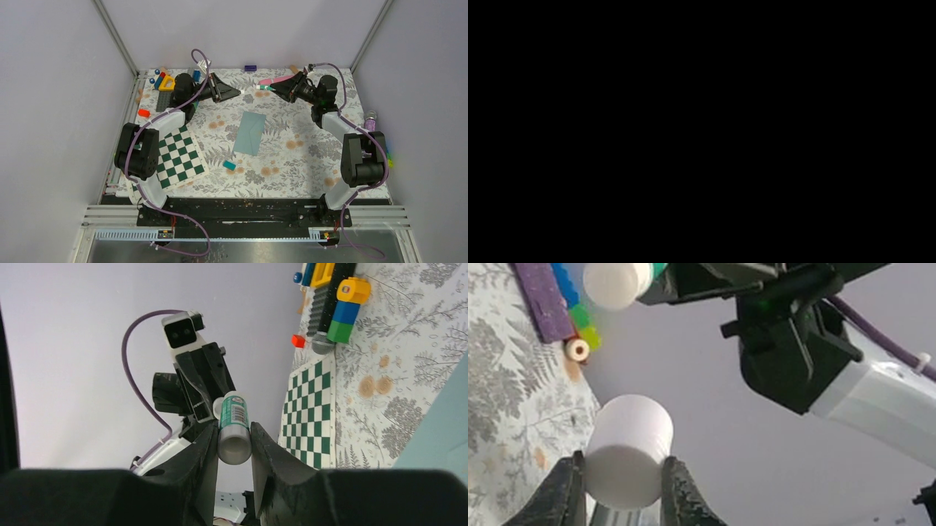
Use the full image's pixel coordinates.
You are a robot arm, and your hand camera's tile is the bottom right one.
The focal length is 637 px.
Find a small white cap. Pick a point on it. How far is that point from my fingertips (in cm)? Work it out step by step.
Where the fingertips would meet: pixel (621, 474), depth ≈ 14.9 cm
Small white cap: pixel (629, 451), depth ≈ 13.9 cm
Ahead = object depth - fingertip depth = 13.9 - 14.9 = -1.0 cm
Right of the fingertips ≈ 0.2 cm
Down from the fingertips ≈ -0.6 cm
Total distance = √(ahead² + right² + down²) = √((-1.0)² + 0.2² + (-0.6)²) = 1.2 cm
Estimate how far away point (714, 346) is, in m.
0.829
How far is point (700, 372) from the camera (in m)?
0.850
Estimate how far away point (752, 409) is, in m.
0.868
